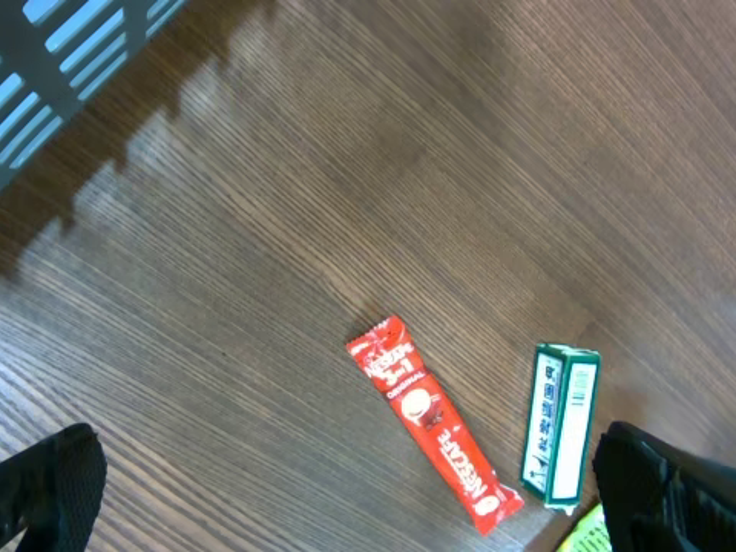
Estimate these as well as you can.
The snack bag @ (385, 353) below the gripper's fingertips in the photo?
no

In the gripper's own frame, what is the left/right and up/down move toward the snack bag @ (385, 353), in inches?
0.7 in right, 3.7 in down

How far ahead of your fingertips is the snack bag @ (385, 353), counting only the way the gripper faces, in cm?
roughly 17.0 cm

